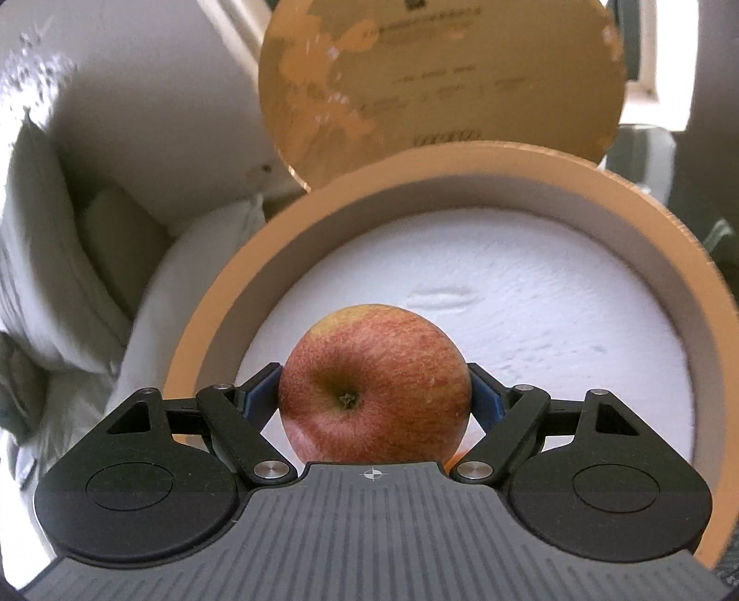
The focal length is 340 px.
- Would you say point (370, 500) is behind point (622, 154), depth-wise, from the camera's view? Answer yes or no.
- no
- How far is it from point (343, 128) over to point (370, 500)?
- 11.7 inches
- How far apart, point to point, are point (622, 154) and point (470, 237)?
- 9.7 inches
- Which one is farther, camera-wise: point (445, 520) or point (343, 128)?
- point (343, 128)
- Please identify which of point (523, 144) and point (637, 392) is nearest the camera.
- point (637, 392)
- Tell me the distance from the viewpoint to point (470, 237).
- 10.2 inches
